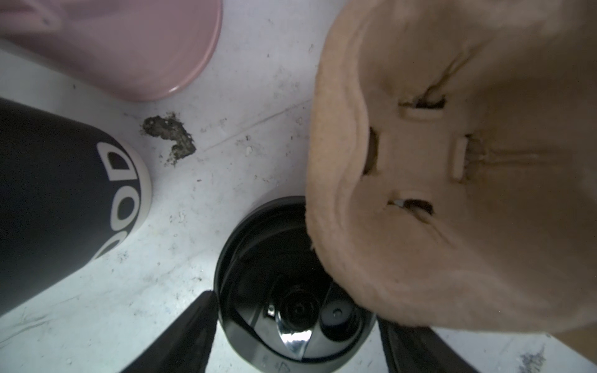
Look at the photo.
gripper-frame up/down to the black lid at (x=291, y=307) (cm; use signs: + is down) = +0.6
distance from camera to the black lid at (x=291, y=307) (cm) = 9.7
